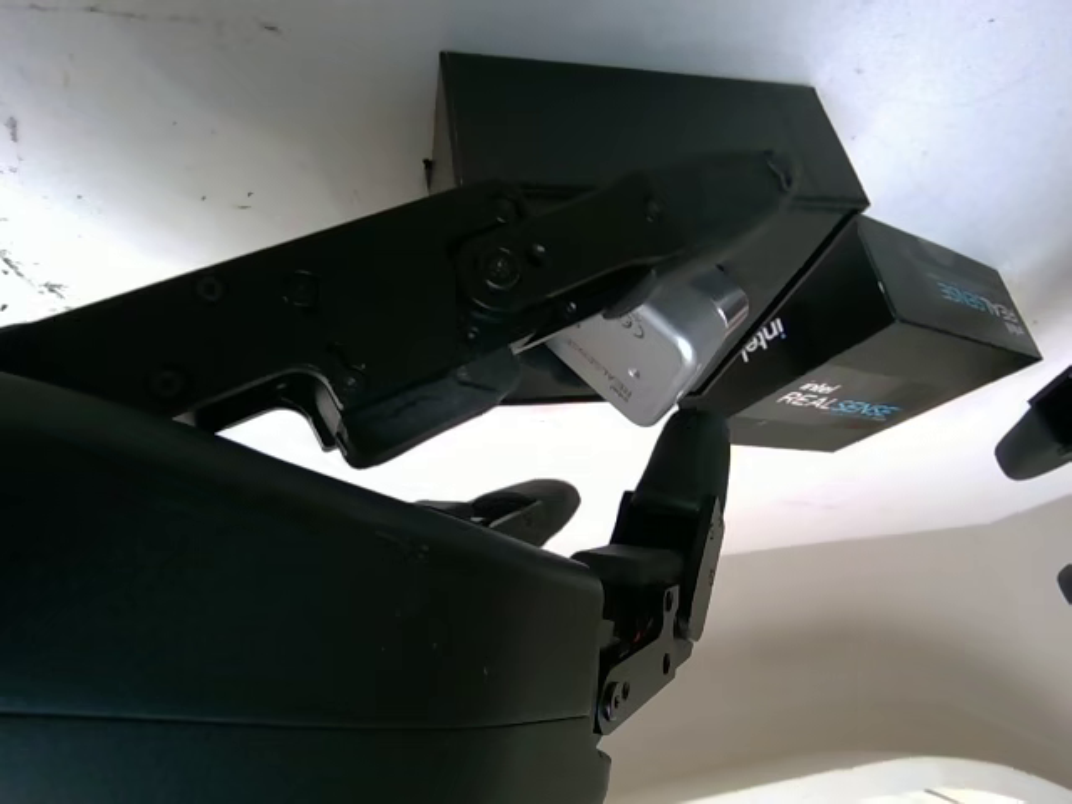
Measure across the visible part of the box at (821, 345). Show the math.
True size ≈ 12.1 cm
Edges: (701, 400), (992, 270)
Apparent size = √((992 - 701)² + (400 - 270)²) = 319 px
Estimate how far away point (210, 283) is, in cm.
7.3
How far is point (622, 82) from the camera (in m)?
0.143
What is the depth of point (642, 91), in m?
0.143
